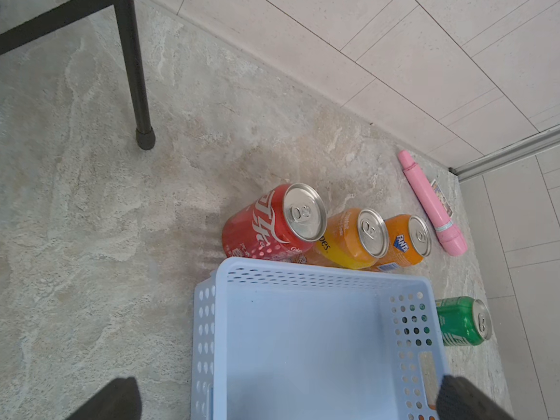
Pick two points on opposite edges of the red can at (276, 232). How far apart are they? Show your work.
Real span ≈ 5.9 cm
Edges: (257, 200), (291, 256)
Span in pixels = √((291 − 257)² + (256 − 200)²) = 66 px
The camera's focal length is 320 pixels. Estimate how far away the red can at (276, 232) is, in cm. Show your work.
Depth = focal length × real span ÷ span in pixels = 320 × 5.9 ÷ 66 = 28.6 cm
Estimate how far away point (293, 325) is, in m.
0.384
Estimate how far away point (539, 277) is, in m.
0.724
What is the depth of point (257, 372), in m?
0.338
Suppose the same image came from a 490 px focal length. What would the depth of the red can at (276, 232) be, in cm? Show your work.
Depth = focal length × real span ÷ span in pixels = 490 × 5.9 ÷ 66 = 43.8 cm
